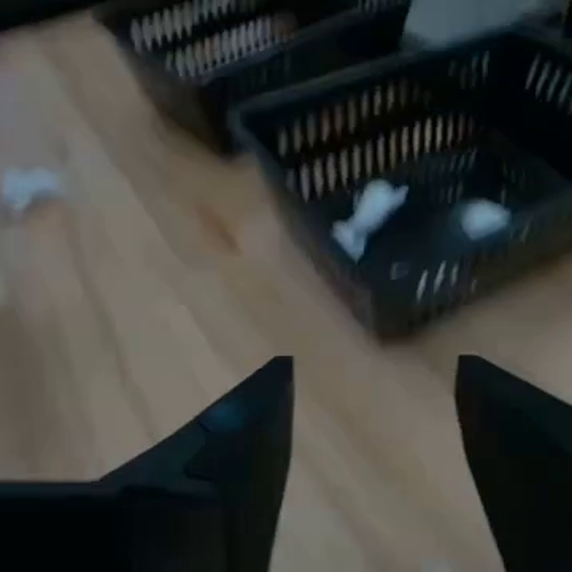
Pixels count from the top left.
how far do the fingers have to go forward to get to the tiny white trinket near (380, 199)
I need it in metres.

approx. 0.137 m

Need to align with the tiny white trinket near (380, 199): what's my horizontal and vertical correction, in metres?

right: 0.014 m, up: 0.011 m

